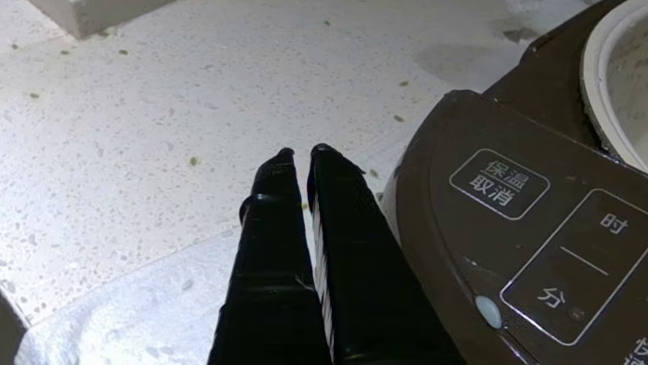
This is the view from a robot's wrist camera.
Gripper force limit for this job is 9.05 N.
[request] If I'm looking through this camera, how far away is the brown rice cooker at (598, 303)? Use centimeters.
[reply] approximately 14.0 centimeters
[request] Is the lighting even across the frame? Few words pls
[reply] No, brighter left, darker right.
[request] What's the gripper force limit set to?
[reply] The gripper force limit is 9.05 N.
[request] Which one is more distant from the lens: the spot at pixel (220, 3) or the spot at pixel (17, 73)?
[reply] the spot at pixel (220, 3)
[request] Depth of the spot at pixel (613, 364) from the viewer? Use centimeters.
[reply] approximately 13.0 centimeters
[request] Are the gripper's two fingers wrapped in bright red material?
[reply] No, they're black.
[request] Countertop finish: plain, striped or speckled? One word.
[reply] Speckled
